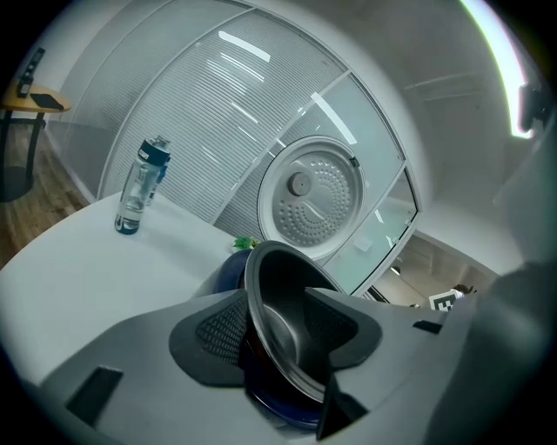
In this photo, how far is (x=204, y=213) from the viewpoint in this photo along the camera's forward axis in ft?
2.913

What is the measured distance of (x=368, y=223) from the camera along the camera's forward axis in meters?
1.347

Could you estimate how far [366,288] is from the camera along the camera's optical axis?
63.36 inches

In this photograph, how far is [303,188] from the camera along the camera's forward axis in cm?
23.5

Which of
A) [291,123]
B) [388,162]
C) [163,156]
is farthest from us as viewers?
[388,162]

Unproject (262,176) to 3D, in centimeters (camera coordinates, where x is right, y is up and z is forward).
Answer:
(-10.8, 34.2, 88.9)

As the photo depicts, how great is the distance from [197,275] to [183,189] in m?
0.754

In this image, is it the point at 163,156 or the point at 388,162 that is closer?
the point at 163,156

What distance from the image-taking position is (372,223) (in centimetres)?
136.0

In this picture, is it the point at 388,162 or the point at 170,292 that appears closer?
the point at 170,292

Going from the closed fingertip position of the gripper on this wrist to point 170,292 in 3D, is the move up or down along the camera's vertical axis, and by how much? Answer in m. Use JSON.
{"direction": "down", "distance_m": 0.102}

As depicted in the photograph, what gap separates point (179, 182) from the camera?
2.547ft

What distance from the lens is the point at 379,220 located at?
1.374m

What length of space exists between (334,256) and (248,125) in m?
1.379

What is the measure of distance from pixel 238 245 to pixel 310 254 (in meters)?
0.328

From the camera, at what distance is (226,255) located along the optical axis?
515 millimetres

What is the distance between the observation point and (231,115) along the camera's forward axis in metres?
0.701

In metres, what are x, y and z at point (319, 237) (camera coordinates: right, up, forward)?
(0.101, -0.032, 0.307)

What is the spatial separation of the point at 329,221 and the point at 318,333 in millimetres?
260

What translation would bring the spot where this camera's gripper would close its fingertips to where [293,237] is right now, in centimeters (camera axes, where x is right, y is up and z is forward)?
(2.7, 2.4, 17.1)

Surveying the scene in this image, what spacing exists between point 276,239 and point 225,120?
920mm

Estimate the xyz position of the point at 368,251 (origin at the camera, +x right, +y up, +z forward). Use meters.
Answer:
(1.205, -0.362, 1.524)

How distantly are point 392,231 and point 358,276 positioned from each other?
0.799 meters

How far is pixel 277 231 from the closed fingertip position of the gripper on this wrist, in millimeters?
154

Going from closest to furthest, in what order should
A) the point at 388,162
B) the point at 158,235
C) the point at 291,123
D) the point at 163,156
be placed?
the point at 163,156, the point at 158,235, the point at 291,123, the point at 388,162

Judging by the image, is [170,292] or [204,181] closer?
[170,292]

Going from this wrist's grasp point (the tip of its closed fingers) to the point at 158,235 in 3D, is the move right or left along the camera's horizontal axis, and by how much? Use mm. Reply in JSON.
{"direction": "left", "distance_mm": 376}
